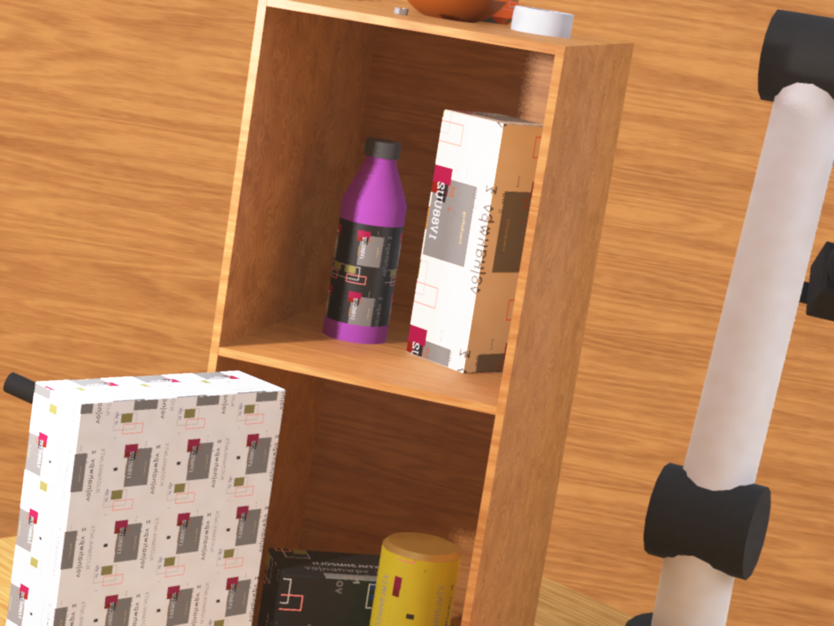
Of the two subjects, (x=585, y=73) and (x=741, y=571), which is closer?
(x=585, y=73)

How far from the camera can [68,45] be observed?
13.900ft

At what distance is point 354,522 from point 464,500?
0.359 feet

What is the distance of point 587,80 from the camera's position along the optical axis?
158.5cm

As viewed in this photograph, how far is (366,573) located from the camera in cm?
172.2

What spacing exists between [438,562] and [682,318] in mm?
2611

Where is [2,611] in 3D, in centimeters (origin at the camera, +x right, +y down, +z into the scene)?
(-35.4, 25.5, 173.3)

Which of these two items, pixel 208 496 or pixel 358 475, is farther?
pixel 358 475

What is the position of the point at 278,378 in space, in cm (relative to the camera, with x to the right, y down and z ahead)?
(-11.9, 5.7, 174.7)

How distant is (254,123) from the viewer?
156.0 cm

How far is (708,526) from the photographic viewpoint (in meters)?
1.787

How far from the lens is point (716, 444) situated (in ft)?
5.920

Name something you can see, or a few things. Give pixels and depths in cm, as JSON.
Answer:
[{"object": "bottle", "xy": [367, 249], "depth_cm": 166.5}]

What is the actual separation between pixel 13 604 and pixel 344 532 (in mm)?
514

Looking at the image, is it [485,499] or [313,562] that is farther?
[313,562]

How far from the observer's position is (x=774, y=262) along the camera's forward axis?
1812 mm

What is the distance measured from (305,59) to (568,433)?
8.812 feet

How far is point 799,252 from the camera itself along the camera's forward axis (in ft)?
5.965
